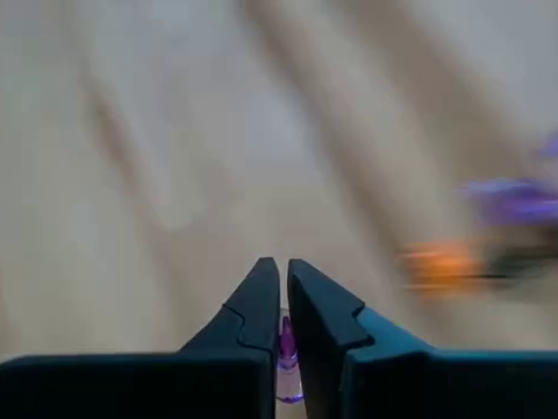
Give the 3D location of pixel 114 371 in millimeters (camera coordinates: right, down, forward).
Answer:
(-15, 15, 34)

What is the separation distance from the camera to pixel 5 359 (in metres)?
0.178

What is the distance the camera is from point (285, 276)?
17.9 cm

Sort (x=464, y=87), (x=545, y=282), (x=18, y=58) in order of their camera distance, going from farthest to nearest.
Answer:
(x=18, y=58) > (x=464, y=87) > (x=545, y=282)

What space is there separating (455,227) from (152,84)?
0.573ft

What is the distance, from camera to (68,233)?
0.192m

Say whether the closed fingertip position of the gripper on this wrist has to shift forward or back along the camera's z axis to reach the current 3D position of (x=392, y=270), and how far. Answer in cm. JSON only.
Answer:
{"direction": "forward", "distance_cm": 7.0}

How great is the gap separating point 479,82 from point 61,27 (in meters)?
0.242

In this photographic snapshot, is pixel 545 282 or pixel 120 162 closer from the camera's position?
pixel 545 282

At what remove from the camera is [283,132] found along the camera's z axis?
0.651 feet

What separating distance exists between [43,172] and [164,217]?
77 millimetres

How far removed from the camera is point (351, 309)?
75mm

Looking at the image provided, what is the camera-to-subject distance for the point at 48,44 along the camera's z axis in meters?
0.220

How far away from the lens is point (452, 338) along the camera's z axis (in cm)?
17.2

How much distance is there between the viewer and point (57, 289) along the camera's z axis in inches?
7.29

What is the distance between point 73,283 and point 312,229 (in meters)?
0.124

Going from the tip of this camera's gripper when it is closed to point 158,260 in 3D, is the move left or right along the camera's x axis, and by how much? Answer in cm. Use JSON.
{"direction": "left", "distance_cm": 6.3}

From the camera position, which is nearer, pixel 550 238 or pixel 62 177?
pixel 550 238

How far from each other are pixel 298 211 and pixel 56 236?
0.128 m

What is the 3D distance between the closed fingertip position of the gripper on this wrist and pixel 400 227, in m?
0.093

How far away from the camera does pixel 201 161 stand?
197mm

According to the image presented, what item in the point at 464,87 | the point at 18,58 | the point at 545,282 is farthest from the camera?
the point at 18,58

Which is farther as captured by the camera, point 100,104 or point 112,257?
point 100,104

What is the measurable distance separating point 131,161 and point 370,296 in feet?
0.459

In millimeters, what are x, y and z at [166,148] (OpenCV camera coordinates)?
(-61, -33, 200)

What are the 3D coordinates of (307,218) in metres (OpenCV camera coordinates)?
(0.014, 0.004, 0.187)

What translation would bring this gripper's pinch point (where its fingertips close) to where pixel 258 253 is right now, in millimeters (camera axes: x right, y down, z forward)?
(-13, 2, 75)
